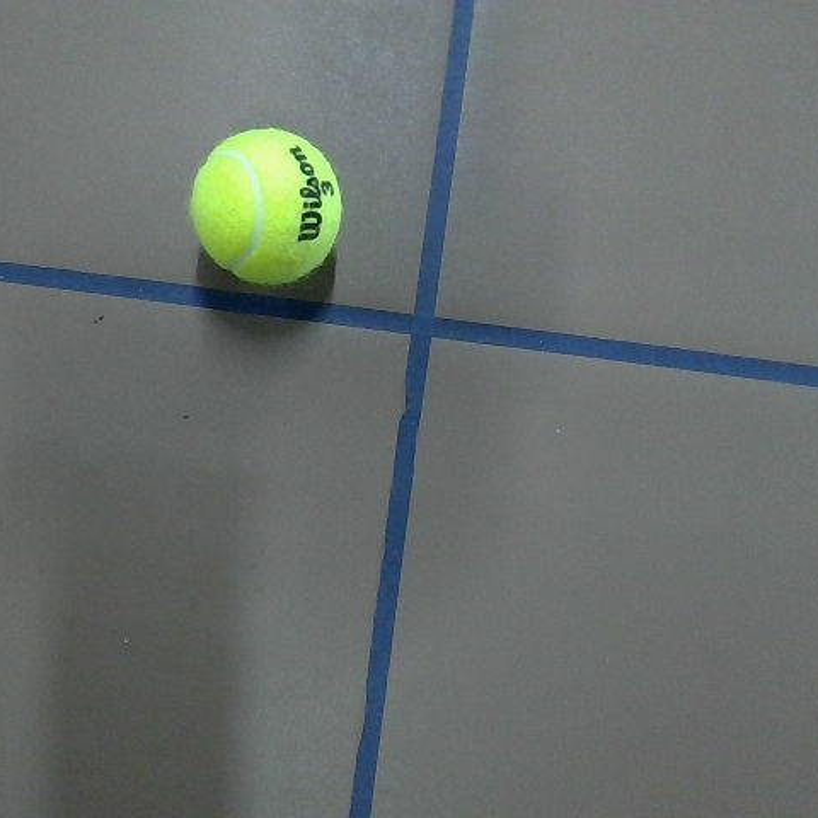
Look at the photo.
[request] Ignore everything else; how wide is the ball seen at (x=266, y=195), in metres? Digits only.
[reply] 0.065
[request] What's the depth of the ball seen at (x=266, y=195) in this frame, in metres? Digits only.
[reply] 0.327
